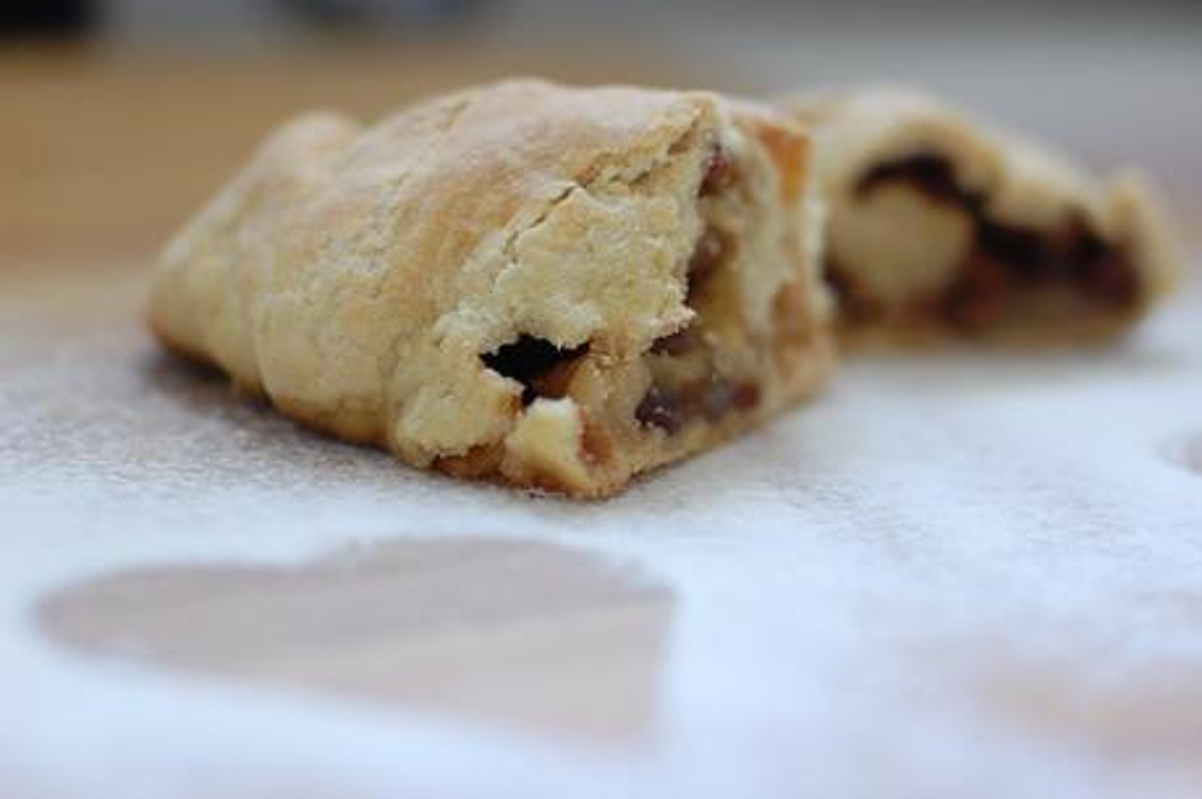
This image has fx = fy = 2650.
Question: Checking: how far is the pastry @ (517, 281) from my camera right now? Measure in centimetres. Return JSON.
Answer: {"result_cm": 36.8}

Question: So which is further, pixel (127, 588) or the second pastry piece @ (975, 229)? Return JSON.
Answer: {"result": "second pastry piece @ (975, 229)"}

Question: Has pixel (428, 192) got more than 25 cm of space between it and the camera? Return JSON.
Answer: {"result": true}

